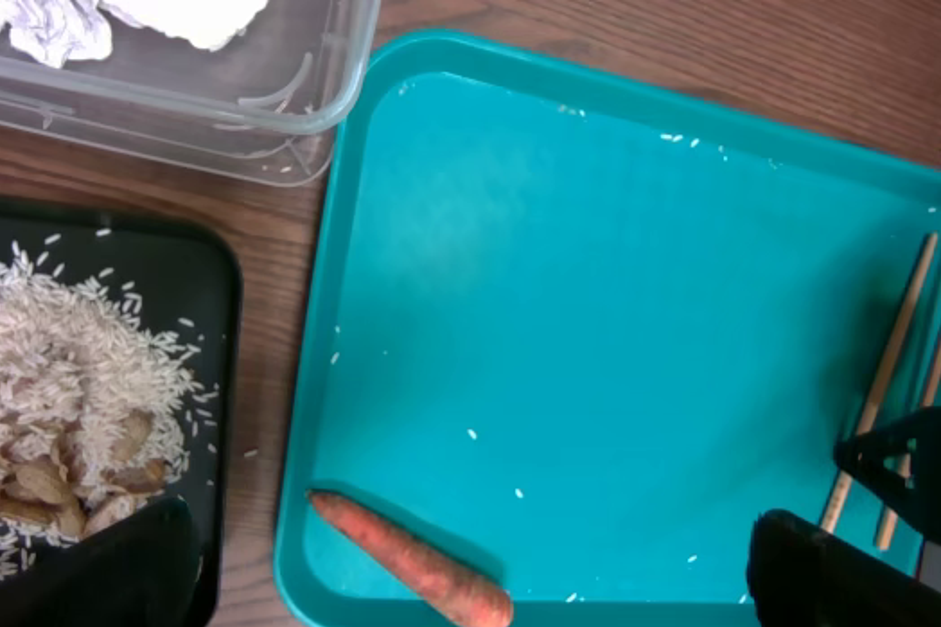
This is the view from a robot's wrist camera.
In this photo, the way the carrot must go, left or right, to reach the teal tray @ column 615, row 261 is right.
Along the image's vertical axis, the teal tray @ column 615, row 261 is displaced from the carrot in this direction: up.
